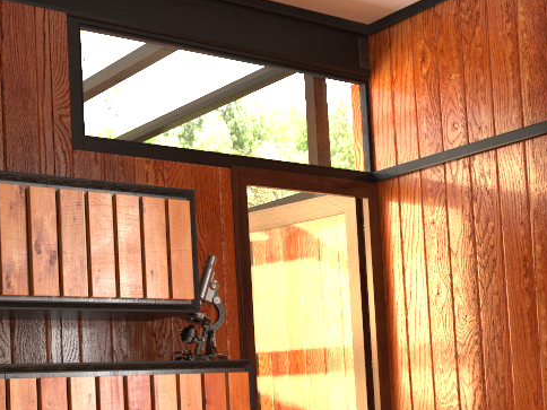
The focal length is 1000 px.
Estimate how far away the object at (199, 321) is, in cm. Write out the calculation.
Edge pixels: (210, 254), (212, 360)
Real size ≈ 34.7 cm
Size in pixels = √((212 - 210)² + (360 - 254)²) = 106 px
Distance from the camera = focal length · real size / size in pixels = 1000 · 34.7 / 106 = 327.4 cm
